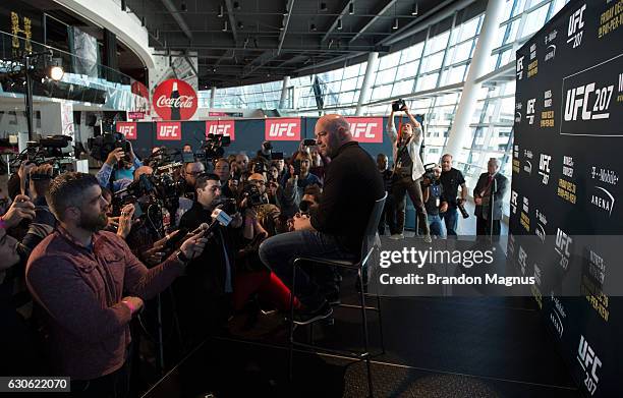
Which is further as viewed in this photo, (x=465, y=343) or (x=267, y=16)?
(x=267, y=16)

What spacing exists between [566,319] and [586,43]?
175cm

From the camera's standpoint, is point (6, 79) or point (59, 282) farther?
point (6, 79)

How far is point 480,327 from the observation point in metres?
3.46

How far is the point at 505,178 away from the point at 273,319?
398cm

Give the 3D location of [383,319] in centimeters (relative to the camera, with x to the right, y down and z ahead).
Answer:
(59, 99, 358)

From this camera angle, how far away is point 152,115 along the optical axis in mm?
19453

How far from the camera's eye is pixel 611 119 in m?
2.21

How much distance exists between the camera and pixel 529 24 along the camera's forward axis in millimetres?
9156

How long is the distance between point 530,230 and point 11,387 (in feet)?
12.7

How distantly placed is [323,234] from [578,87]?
1.84m

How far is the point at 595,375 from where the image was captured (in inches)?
92.7

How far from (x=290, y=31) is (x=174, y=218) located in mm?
15088

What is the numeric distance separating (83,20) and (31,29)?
1.49 m

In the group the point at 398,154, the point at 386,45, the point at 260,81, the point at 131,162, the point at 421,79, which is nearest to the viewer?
the point at 131,162

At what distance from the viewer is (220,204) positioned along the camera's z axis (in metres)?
2.83

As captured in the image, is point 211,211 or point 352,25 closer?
point 211,211

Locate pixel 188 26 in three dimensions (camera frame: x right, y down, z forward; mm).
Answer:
(-4743, -6653, 16891)

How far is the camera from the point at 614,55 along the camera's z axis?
7.16 feet

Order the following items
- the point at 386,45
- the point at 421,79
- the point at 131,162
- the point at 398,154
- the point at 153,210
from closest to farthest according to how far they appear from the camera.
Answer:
1. the point at 153,210
2. the point at 131,162
3. the point at 398,154
4. the point at 421,79
5. the point at 386,45

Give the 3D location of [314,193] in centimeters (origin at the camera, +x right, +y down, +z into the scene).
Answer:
(2, -5, 414)

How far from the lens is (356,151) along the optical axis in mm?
2527

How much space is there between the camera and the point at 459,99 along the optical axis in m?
11.9
